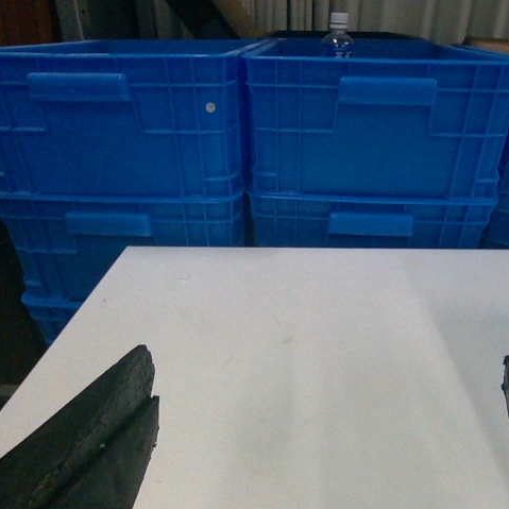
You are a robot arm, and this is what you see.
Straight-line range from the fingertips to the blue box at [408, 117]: 17.5 in.
